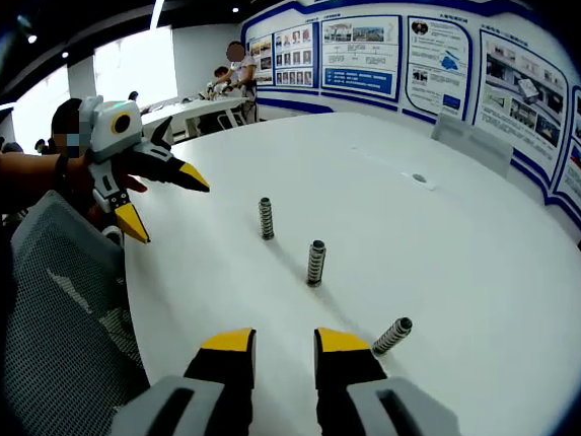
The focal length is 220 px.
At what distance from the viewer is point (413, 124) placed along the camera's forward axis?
1788 millimetres

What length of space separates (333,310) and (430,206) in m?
0.296

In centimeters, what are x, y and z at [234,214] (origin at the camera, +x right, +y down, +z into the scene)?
(-8.7, -0.6, 32.8)

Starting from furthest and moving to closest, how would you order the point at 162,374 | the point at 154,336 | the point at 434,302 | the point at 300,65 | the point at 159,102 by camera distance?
the point at 159,102 > the point at 300,65 > the point at 434,302 > the point at 154,336 > the point at 162,374

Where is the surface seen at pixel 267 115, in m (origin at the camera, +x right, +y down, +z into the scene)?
(-0.442, -2.010, 3.820)

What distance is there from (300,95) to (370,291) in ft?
10.997

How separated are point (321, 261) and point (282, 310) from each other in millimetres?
64

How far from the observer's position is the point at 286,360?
0.517 ft

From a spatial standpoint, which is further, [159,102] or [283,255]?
[159,102]

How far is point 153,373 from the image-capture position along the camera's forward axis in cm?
13.1

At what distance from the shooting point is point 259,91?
12.188ft

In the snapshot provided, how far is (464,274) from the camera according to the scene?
0.219 metres

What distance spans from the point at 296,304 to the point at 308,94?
3219 millimetres

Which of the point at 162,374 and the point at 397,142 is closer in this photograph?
the point at 162,374

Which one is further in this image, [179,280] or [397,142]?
[397,142]

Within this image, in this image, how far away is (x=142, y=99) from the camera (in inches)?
114.85

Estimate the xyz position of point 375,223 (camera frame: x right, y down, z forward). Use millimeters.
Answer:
(129, 7, 308)

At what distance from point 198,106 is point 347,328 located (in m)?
2.282

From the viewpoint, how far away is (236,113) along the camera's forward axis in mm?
2217

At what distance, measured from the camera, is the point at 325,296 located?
0.212 metres

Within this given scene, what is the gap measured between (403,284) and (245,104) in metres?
2.611

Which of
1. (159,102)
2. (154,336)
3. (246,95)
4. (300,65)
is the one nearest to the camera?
(154,336)

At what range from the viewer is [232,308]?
0.655ft
